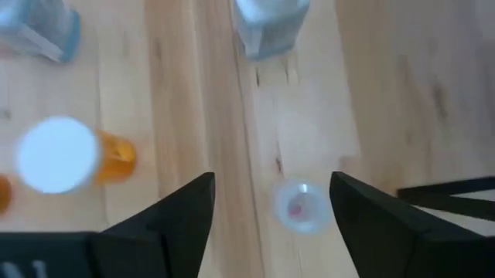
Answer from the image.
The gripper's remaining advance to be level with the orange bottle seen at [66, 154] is 34 mm.
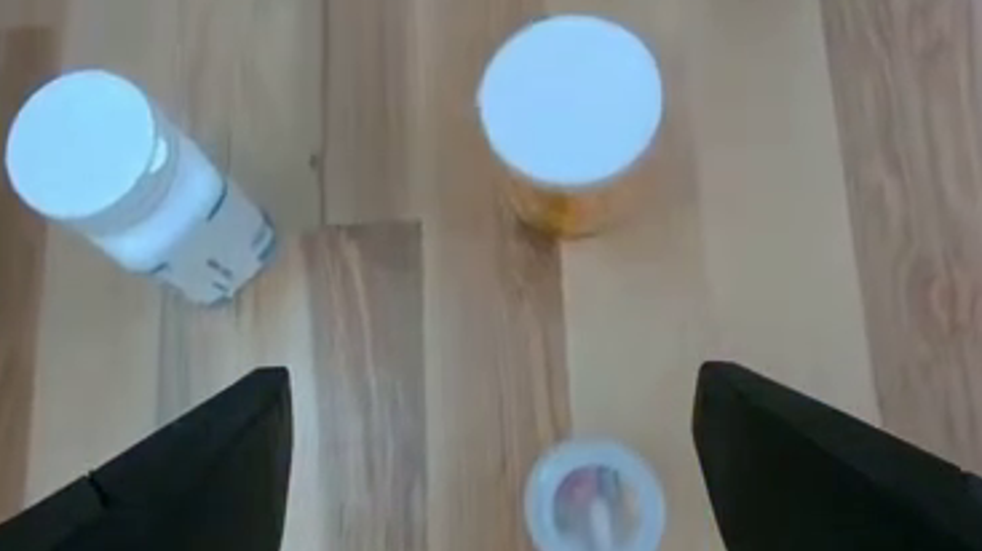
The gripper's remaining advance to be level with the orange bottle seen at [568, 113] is 116 mm.
